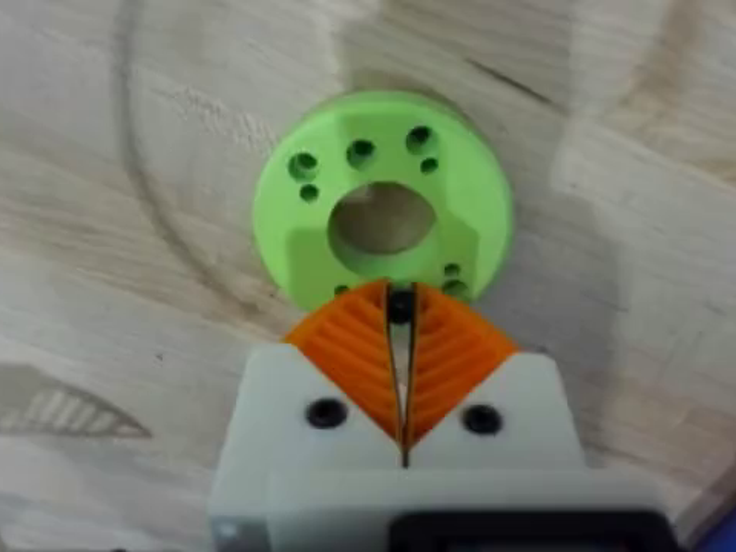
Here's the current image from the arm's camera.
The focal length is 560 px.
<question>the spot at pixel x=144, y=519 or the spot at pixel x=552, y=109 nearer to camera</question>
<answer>The spot at pixel x=552, y=109.</answer>
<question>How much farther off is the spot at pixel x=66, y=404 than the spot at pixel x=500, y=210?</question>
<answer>Around 8.3 centimetres.</answer>
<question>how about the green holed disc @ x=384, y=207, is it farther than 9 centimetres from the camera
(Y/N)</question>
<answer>Y.</answer>
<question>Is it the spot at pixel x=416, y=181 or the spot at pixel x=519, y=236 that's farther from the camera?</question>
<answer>The spot at pixel x=519, y=236.</answer>
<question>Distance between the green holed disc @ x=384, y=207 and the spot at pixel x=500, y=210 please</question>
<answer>Around 4.3 centimetres.</answer>
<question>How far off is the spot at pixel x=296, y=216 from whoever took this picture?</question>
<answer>Around 18.8 centimetres.</answer>
